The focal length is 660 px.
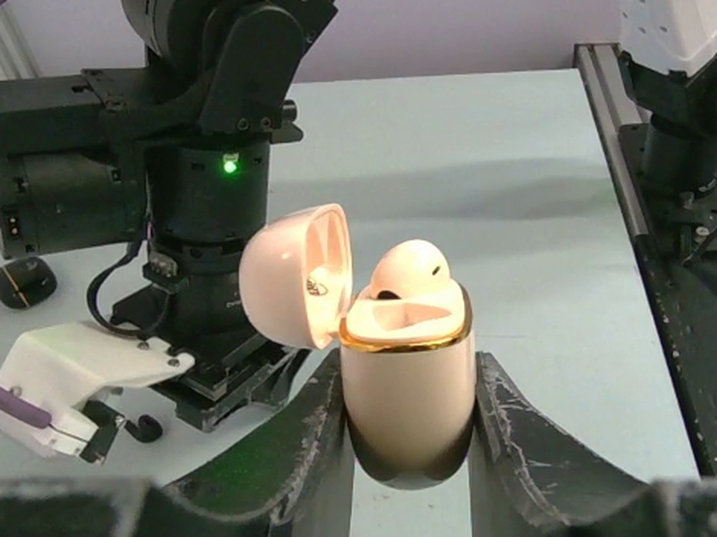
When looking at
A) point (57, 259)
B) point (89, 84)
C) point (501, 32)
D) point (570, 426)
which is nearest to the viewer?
point (89, 84)

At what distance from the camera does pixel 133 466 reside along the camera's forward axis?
43.3 cm

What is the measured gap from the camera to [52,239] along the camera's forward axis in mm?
285

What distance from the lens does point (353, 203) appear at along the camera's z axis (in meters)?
0.62

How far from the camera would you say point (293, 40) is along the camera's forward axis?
276mm

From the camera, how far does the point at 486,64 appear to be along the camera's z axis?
0.84 meters

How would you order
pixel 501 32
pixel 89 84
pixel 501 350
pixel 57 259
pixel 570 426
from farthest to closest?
pixel 501 32
pixel 57 259
pixel 501 350
pixel 570 426
pixel 89 84

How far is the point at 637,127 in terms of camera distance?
0.63 metres

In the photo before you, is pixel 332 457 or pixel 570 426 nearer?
pixel 332 457

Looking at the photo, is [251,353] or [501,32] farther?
[501,32]

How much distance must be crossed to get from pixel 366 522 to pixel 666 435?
0.19 m

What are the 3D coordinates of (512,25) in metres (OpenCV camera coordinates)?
(0.191, -0.301, 0.798)

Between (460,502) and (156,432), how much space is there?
205mm

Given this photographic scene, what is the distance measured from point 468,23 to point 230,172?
59.9 centimetres

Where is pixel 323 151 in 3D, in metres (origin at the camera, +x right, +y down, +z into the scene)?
(-0.035, -0.122, 0.696)

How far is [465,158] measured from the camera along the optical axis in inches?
25.65

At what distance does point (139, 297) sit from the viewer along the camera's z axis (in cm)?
35.3

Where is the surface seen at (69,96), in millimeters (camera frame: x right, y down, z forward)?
(-114, -69, 274)

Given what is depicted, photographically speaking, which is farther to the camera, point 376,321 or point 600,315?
point 600,315

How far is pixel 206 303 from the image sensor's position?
0.33 metres

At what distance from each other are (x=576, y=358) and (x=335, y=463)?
1.266 feet

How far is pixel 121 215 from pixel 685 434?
34.2cm

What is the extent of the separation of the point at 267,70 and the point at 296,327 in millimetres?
197
